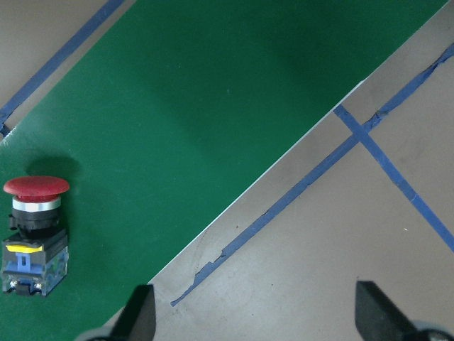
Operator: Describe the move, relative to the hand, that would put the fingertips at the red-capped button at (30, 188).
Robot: It needs 14.3 centimetres to the left, 4.1 centimetres up and 6.1 centimetres forward.
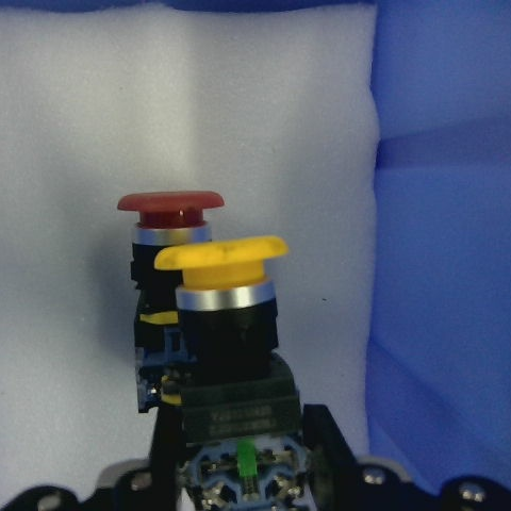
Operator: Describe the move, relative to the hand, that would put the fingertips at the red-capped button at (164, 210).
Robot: It needs 2.7 centimetres to the left, 7.3 centimetres up and 1.9 centimetres forward.
